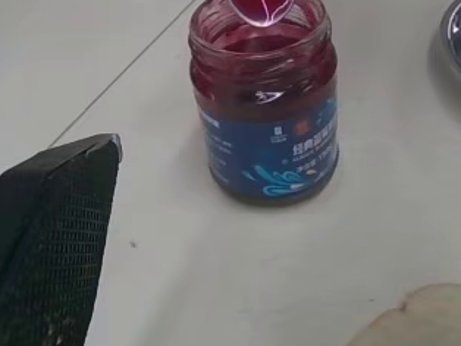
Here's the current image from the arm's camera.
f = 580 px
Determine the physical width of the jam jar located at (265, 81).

approx. 5.0cm

